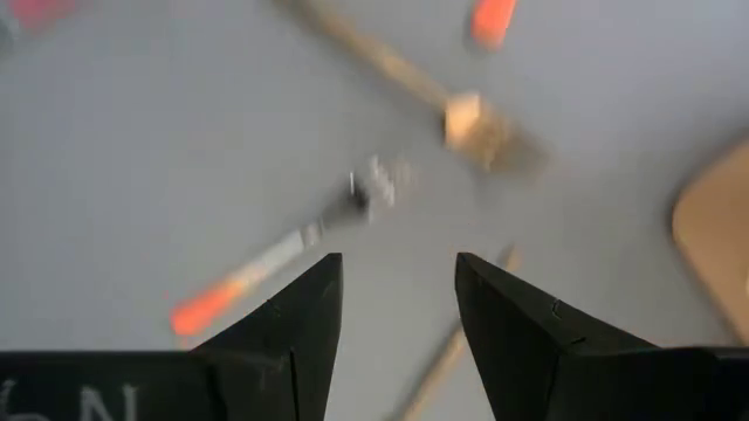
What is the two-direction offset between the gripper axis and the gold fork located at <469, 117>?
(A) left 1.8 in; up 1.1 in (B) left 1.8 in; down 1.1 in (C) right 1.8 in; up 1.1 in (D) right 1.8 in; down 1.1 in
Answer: C
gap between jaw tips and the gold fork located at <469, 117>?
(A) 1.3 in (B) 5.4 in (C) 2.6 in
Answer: B
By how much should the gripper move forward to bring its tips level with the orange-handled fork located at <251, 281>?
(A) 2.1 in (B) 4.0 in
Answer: B
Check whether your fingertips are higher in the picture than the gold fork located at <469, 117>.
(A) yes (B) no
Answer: B
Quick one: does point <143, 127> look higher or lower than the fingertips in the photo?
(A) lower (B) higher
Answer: B
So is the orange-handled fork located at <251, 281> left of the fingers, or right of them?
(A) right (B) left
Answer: B
